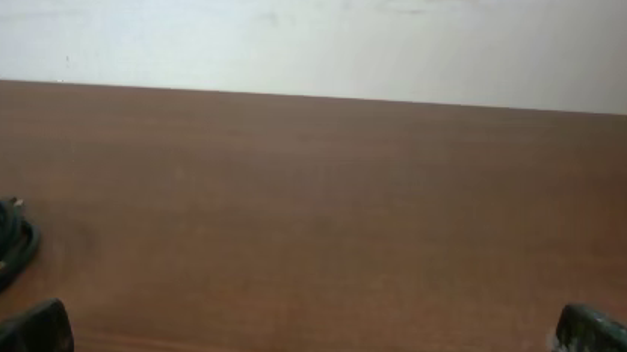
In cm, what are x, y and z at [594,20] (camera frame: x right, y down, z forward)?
(32.9, -18.2, 56.3)

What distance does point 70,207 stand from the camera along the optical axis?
0.416 m

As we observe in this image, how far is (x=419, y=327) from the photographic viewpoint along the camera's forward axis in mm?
320

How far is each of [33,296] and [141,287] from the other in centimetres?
7.0

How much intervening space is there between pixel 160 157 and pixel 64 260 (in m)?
0.157

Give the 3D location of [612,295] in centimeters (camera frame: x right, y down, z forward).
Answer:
(21.3, 8.5, 35.1)

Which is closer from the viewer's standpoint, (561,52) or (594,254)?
(594,254)

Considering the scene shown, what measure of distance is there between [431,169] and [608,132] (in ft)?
0.836

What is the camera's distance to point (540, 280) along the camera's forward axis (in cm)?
36.2

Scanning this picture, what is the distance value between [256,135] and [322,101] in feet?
0.403

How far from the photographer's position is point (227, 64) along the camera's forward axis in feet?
2.030

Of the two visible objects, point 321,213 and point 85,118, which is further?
point 85,118

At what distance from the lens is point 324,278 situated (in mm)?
355

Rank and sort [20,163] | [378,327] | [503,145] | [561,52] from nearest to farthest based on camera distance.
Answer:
[378,327] → [20,163] → [503,145] → [561,52]

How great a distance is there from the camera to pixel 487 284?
1.165 feet

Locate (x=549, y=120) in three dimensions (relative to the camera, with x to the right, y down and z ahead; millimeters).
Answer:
(290, -69, 600)

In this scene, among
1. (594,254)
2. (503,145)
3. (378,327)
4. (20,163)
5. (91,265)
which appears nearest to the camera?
(378,327)

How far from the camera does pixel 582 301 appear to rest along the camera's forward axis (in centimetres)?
34.4

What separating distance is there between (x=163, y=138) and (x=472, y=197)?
32.2 centimetres

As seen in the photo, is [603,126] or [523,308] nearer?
[523,308]

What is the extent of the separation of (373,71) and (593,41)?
10.30 inches

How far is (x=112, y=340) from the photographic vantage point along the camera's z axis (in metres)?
0.303

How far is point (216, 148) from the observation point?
0.512 metres
